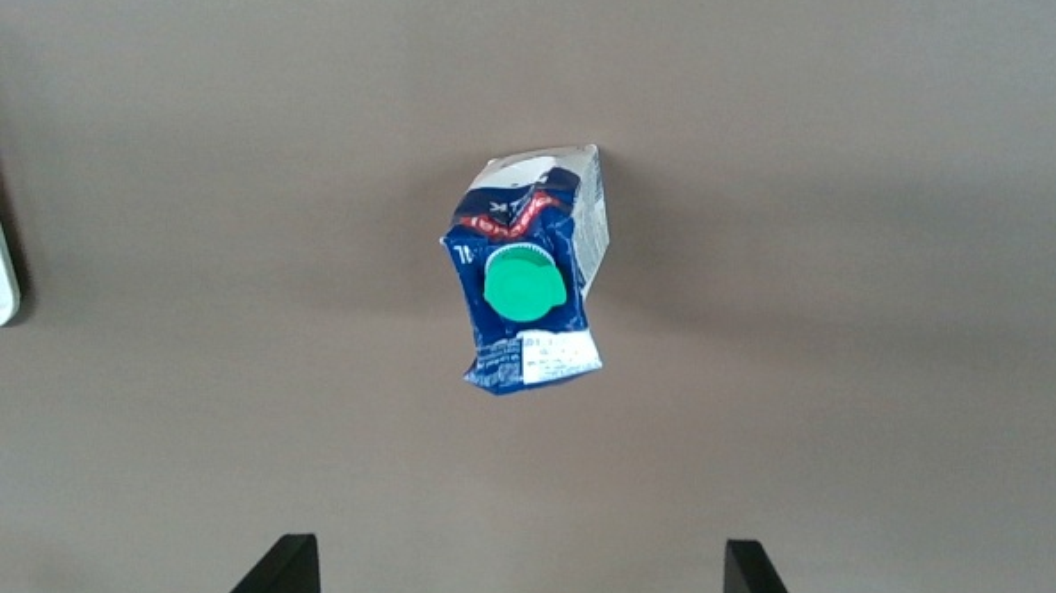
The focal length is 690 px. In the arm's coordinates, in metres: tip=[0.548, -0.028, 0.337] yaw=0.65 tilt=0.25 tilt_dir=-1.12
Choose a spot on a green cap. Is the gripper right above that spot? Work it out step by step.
Green cap: pixel (524, 285)
Where the gripper would land: (562, 324)
Error right in the image ≈ -0.015 m
Error up in the image ≈ 0.018 m
Image right, in the arm's axes = (cos(yaw), sin(yaw)) = (cos(0.65), sin(0.65)) = (0.796, 0.605)
Image up, in the arm's axes = (-sin(yaw), cos(yaw)) = (-0.605, 0.796)
Move = error right × image right + error up × image up = -0.015 × (0.796, 0.605) + 0.018 × (-0.605, 0.796) = (-0.023, 0.005) m
Target = tip + move = (0.548, -0.028) + (-0.023, 0.005) = (0.525, -0.023) m
Distance to move = √((-0.023)² + 0.005²) = 0.024 m
Lined up (within 0.02 m)? 0.024 ≥ 0.02, so no
